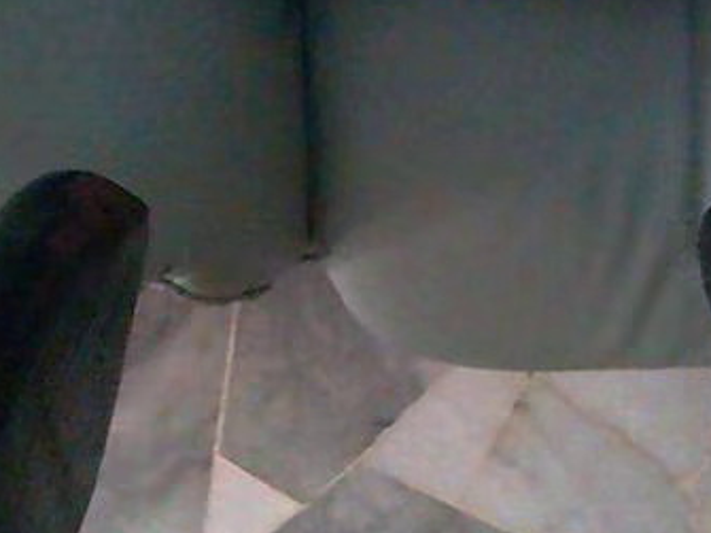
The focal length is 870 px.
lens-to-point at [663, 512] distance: 72 cm
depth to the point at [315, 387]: 82 cm
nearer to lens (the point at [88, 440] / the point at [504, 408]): The point at [88, 440]
